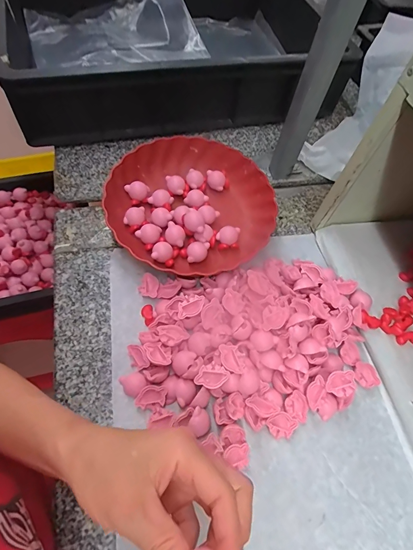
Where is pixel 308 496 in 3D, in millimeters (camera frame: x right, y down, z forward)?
(109, 237, 341)

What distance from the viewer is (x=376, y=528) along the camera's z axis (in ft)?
1.093

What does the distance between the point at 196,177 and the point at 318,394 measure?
361mm

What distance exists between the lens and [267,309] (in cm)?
38.8

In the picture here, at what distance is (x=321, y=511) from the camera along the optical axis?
0.335m

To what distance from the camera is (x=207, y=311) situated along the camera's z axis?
1.292 feet

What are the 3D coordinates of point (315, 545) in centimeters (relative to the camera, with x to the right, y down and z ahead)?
(10.9, 27.3, 32.1)

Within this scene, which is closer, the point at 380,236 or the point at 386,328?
the point at 386,328

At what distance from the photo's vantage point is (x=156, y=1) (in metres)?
0.698

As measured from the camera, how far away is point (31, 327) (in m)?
0.689

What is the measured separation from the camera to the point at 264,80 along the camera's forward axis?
0.549 metres

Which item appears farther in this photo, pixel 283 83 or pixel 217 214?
pixel 283 83

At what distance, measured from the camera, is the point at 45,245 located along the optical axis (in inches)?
26.73

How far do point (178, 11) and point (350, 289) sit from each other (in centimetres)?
69.4

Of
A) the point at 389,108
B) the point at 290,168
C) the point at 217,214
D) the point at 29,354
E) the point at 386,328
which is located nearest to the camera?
the point at 389,108

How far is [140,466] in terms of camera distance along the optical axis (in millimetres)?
188

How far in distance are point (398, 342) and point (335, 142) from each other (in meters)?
0.382

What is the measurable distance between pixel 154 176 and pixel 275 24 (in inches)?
23.55

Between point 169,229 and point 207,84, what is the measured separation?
0.261 meters

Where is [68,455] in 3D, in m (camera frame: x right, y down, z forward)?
(-0.088, 0.114, 0.203)

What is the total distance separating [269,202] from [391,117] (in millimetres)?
185

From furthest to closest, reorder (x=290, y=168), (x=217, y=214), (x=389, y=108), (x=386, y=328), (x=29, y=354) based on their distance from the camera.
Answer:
(x=29, y=354) → (x=290, y=168) → (x=217, y=214) → (x=386, y=328) → (x=389, y=108)

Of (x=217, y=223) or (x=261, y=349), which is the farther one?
(x=217, y=223)
